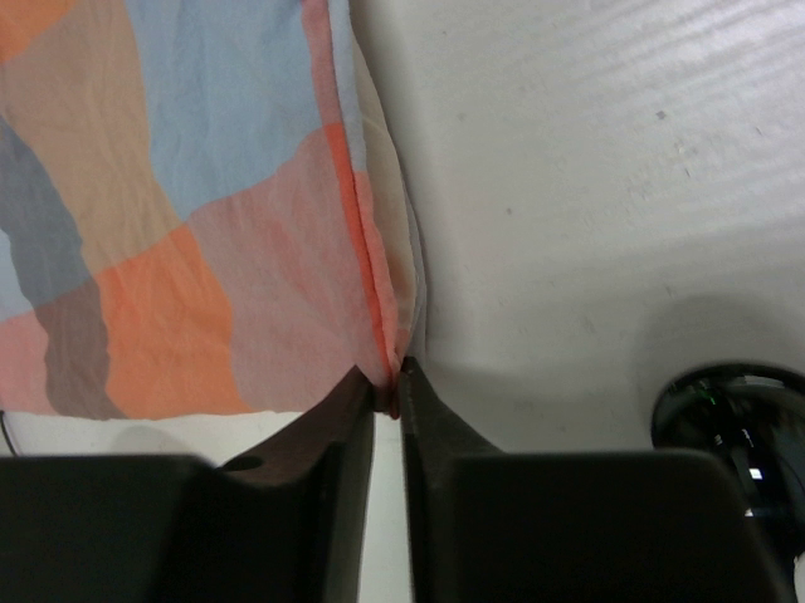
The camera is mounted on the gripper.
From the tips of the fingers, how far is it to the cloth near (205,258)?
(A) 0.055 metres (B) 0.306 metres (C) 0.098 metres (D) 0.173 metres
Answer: C
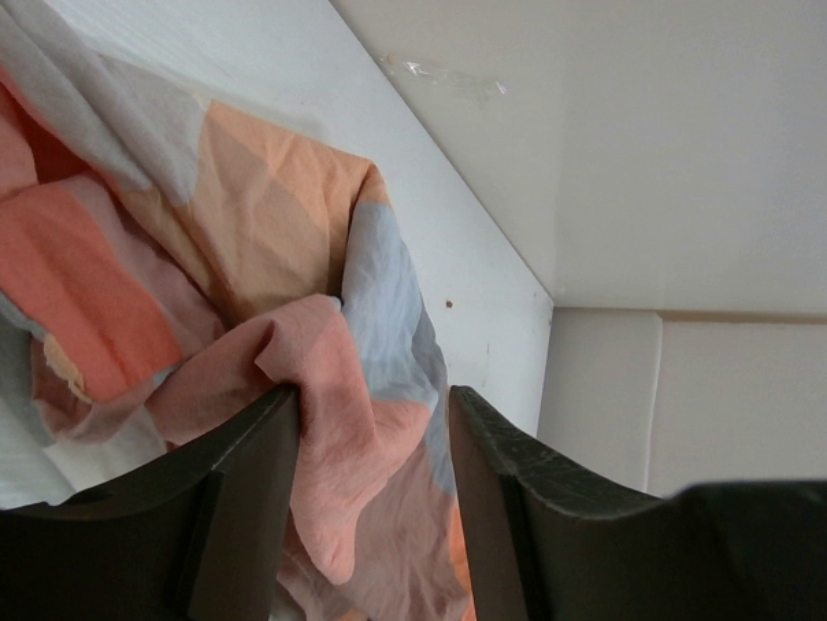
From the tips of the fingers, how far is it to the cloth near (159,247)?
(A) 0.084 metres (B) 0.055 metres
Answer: A
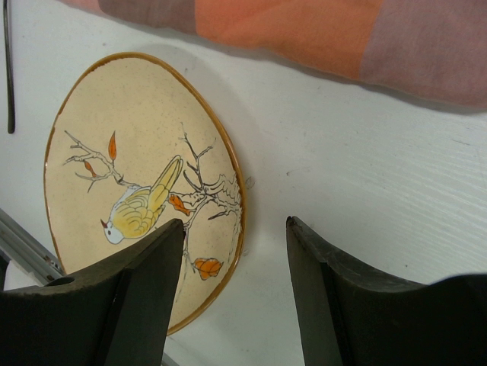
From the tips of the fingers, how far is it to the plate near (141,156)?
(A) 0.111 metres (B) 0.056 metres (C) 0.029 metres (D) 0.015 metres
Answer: A
